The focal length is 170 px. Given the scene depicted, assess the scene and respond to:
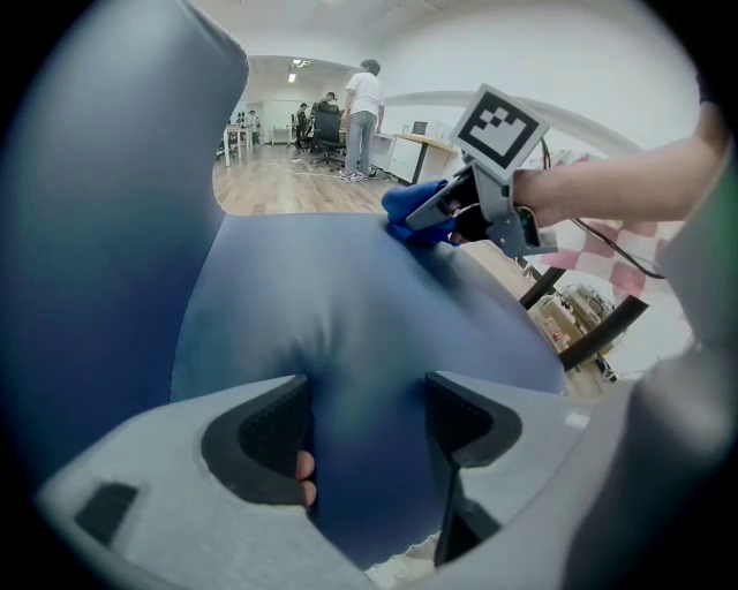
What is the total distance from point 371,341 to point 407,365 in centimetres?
2.8

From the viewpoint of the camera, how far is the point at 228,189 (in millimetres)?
1374

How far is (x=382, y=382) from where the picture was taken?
0.10m

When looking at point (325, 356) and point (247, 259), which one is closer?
point (325, 356)

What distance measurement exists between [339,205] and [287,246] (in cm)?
139.4

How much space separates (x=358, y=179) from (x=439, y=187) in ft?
8.31

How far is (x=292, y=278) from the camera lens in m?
0.15

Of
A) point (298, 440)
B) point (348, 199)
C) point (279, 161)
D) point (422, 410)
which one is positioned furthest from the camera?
point (279, 161)

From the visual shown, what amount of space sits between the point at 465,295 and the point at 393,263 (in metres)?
0.09

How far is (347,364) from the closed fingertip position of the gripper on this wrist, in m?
0.02

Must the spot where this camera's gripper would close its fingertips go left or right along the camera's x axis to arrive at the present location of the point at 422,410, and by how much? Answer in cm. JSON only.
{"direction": "right", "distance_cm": 2.3}

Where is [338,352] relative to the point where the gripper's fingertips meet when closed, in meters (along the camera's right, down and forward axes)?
(-0.030, -0.011, 0.006)

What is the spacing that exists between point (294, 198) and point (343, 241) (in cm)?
150.1

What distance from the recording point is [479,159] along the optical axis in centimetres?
10.8

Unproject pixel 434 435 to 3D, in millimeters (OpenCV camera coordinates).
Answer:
(34, 76, 73)

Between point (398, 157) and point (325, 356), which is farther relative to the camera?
point (398, 157)

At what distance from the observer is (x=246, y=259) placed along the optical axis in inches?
6.17

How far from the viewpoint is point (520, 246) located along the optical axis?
139 millimetres

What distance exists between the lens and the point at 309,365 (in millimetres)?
107

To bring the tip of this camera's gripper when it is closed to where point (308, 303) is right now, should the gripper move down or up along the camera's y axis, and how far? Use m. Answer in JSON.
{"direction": "up", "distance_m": 0.043}

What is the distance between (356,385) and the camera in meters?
0.09

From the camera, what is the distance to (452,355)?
0.11 meters

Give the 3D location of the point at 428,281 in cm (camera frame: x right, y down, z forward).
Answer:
(6.7, -1.0, 19.3)

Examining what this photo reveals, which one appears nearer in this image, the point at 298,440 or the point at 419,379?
the point at 298,440

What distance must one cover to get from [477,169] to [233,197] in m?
1.90

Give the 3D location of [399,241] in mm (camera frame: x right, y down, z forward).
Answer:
(44, -73, 249)

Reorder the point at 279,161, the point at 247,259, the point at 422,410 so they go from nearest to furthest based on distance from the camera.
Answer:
the point at 422,410 → the point at 247,259 → the point at 279,161
